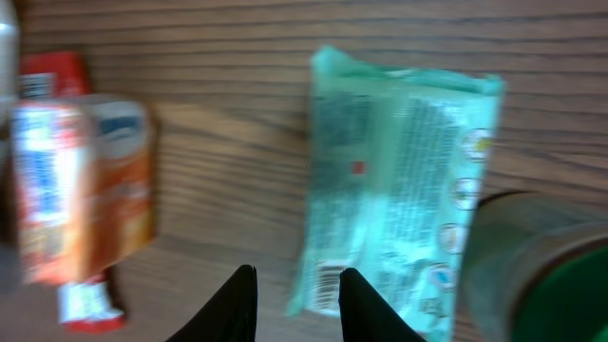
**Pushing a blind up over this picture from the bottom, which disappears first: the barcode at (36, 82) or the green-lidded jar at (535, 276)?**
the green-lidded jar

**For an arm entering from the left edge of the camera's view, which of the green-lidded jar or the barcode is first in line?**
the barcode

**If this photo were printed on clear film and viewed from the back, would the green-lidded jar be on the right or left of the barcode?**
left

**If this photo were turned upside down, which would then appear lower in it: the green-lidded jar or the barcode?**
the barcode

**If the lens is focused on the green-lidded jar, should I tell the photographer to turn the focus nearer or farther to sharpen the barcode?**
farther

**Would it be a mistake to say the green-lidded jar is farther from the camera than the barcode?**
yes

